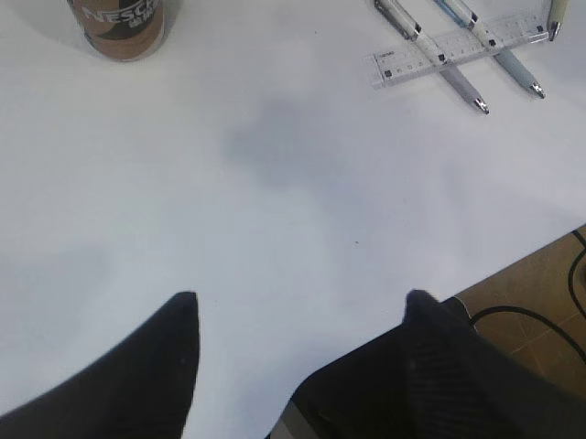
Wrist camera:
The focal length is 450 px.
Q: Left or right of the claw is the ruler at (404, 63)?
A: right
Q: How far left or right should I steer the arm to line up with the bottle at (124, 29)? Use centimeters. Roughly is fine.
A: left by 11 centimeters
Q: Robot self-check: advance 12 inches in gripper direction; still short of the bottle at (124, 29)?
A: no
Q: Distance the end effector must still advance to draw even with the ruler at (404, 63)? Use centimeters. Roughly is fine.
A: around 29 centimeters
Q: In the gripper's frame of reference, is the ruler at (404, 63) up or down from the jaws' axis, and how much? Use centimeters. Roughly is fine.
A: up by 5 centimeters
